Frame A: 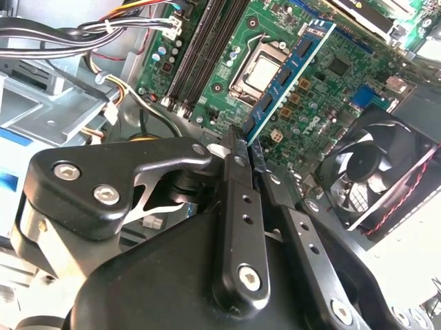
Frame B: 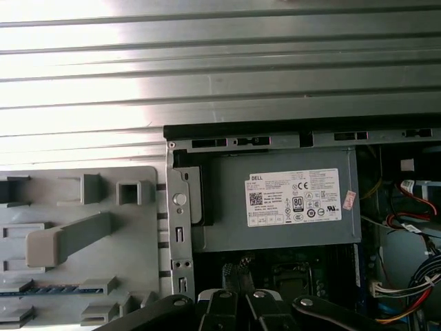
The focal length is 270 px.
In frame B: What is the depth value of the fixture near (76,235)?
Somewhere near 27.2 cm.
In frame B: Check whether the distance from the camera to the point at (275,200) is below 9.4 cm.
nope
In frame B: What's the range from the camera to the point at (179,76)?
Looks like 38.2 cm.
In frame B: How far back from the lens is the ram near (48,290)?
Roughly 35.2 cm from the viewpoint.
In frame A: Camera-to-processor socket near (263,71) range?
It's 29.1 cm away.
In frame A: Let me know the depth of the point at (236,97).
It's 30.8 cm away.
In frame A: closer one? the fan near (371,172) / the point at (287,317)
The closer one is the point at (287,317).
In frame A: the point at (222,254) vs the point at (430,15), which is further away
It would be the point at (430,15).
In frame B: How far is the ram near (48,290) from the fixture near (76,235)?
14.6 cm or so.
